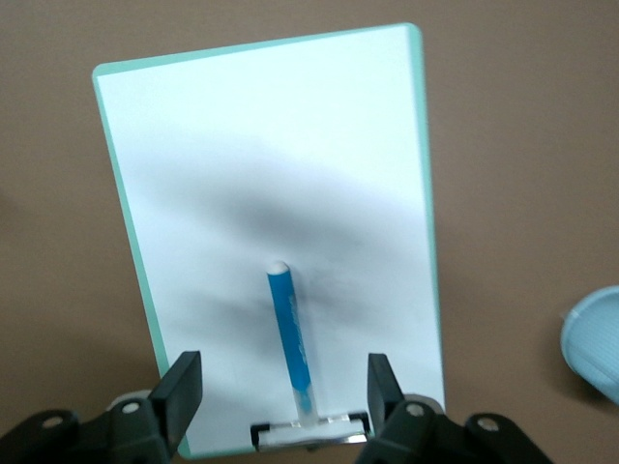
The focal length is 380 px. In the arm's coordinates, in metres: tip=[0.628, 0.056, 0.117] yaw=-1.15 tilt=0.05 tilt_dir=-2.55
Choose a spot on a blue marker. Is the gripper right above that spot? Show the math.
Blue marker: at (280, 279)
Where the gripper would land: (294, 290)
Gap right in the picture ≈ -0.009 m
Gap up in the picture ≈ 0.009 m
Picture right, in the arm's axes = (cos(yaw), sin(yaw)) = (cos(-1.15), sin(-1.15)) = (0.408, -0.913)
Picture up, in the arm's axes = (-sin(yaw), cos(yaw)) = (0.913, 0.408)
Move = gap right × picture right + gap up × picture up = -0.009 × (0.408, -0.913) + 0.009 × (0.913, 0.408) = (0.005, 0.012) m
Target = tip + move = (0.628, 0.056) + (0.005, 0.012) = (0.633, 0.068) m
Length of the move = √(0.005² + 0.012²) = 0.013 m
Lined up (within 0.02 m)? 0.013 < 0.02, so yes
